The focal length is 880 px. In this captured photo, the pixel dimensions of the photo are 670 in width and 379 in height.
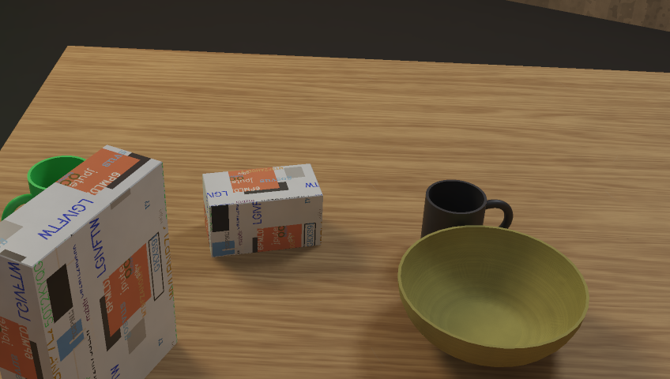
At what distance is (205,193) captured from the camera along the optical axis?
997 millimetres

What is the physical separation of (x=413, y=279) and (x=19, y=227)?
0.413 m

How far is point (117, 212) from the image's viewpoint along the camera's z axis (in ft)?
2.367

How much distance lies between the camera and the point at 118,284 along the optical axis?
75.3 centimetres

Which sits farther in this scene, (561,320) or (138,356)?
(561,320)

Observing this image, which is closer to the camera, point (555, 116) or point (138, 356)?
point (138, 356)

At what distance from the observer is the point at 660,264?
3.343ft

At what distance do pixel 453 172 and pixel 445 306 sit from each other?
27.6 centimetres

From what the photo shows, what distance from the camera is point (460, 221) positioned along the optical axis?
3.150 ft

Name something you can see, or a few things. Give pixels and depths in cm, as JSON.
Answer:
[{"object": "bowl", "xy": [491, 294], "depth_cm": 95.3}, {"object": "box", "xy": [262, 209], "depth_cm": 97.7}]

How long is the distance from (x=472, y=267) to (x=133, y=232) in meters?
0.387

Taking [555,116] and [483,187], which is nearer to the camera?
[483,187]

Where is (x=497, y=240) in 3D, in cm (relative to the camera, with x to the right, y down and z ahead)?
(17.6, 5.5, 96.1)

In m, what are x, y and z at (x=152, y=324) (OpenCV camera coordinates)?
(-0.170, 0.126, 0.827)

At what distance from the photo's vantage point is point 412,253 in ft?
3.027

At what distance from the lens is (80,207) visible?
70.3 centimetres

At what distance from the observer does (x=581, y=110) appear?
4.337ft

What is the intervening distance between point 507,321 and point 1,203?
61.3 centimetres
